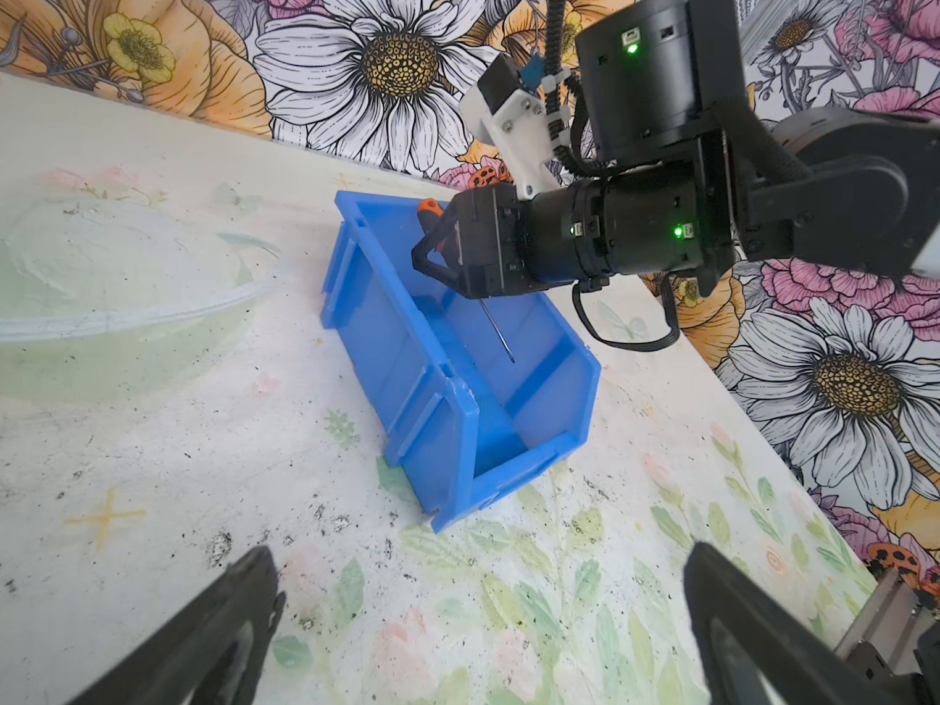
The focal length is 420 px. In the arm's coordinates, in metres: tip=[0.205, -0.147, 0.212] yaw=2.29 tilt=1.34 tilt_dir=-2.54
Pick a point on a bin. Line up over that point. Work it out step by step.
Bin: pixel (418, 362)
Spot straight below the gripper: below the image
Error right in the image ~ 0.008 m
Error up in the image ~ 0.159 m
Image right, in the arm's axes = (cos(yaw), sin(yaw)) = (cos(2.29), sin(2.29)) = (-0.659, 0.752)
Image up, in the arm's axes = (-sin(yaw), cos(yaw)) = (-0.752, -0.659)
Move = error right * image right + error up * image up = 0.008 * (-0.659, 0.752) + 0.159 * (-0.752, -0.659) = (-0.125, -0.099) m
Target = tip + move = (0.205, -0.147) + (-0.125, -0.099) = (0.080, -0.246) m
Length of the move = sqrt((-0.125)**2 + (-0.099)**2) = 0.159 m
Lined up already (within 0.02 m)? 0.159 >= 0.02, so no
